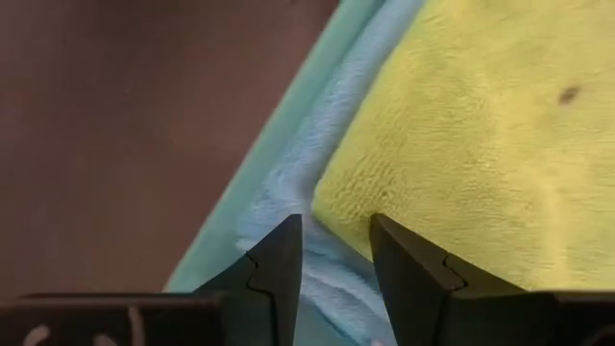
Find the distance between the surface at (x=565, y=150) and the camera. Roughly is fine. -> 120mm
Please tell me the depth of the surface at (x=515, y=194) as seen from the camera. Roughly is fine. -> 114mm
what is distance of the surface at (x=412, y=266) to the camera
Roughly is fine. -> 72mm
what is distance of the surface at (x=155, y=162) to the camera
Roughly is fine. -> 155mm
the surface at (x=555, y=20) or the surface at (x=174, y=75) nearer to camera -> the surface at (x=555, y=20)
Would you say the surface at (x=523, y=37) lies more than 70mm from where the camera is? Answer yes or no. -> yes
